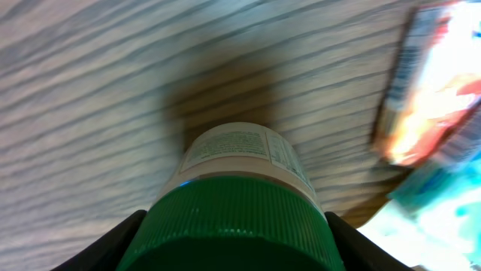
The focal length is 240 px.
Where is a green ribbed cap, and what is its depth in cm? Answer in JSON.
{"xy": [231, 222], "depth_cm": 5.9}
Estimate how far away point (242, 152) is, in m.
0.092
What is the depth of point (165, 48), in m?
0.118
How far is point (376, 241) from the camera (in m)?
0.155
